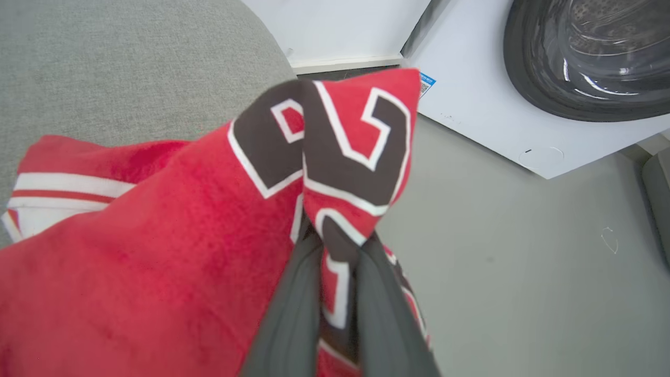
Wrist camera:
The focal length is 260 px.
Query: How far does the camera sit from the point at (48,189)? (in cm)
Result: ~10.8 centimeters
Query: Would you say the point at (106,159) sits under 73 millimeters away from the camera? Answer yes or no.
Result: no
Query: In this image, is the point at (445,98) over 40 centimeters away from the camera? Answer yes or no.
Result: yes
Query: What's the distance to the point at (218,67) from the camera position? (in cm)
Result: ~20.4 centimeters
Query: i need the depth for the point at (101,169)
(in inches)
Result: ~4.7 inches
